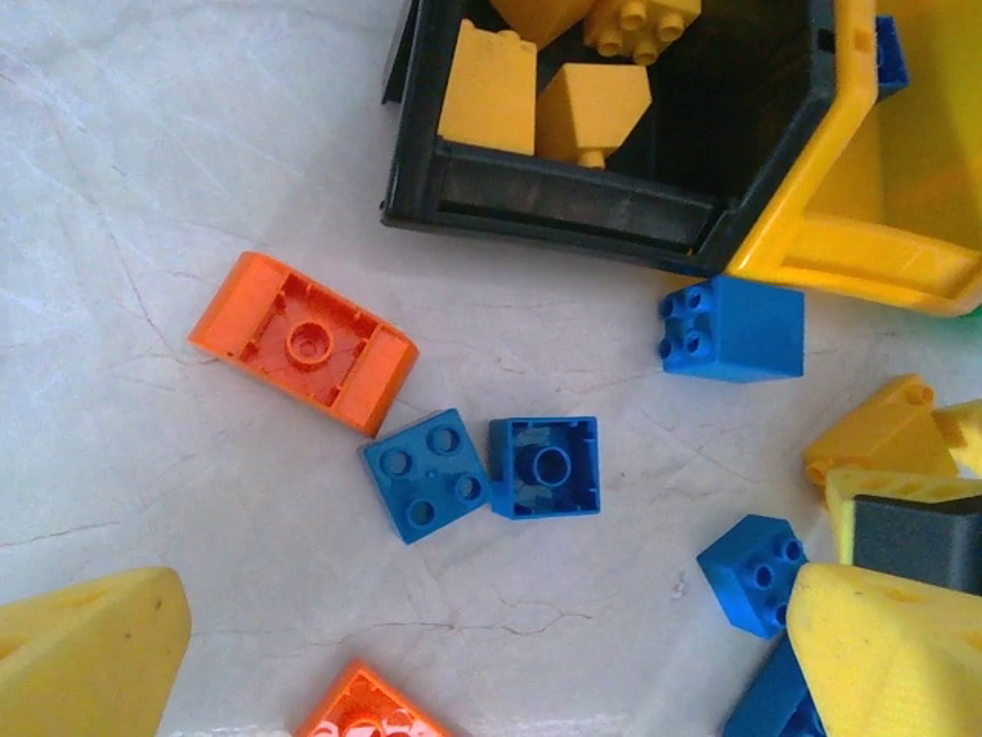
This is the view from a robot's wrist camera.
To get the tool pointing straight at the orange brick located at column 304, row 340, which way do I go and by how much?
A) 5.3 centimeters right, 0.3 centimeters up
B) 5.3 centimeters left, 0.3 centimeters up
B
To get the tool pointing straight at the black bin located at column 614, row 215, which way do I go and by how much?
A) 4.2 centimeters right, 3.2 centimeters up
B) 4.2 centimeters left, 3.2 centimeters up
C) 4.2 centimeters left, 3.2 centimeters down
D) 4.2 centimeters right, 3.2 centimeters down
A
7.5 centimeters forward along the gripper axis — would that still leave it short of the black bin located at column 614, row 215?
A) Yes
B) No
A
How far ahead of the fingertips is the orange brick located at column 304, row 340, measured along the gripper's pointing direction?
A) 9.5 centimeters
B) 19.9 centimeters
A
